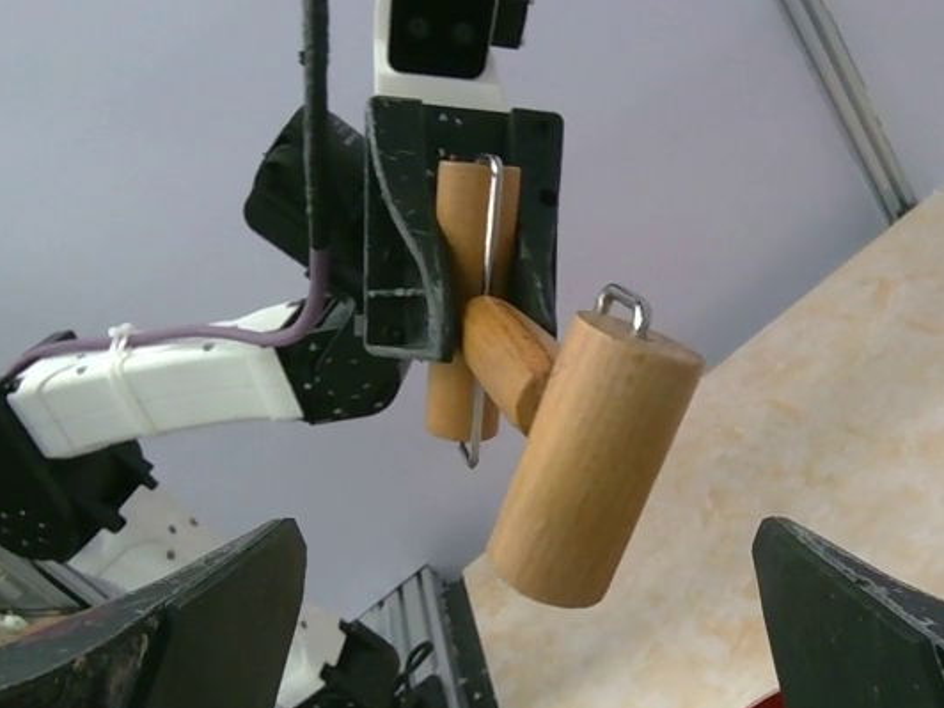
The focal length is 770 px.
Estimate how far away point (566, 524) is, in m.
0.167
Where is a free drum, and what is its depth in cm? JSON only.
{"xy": [597, 458], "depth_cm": 16.2}
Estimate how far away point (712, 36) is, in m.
0.826
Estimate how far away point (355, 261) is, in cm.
39.4
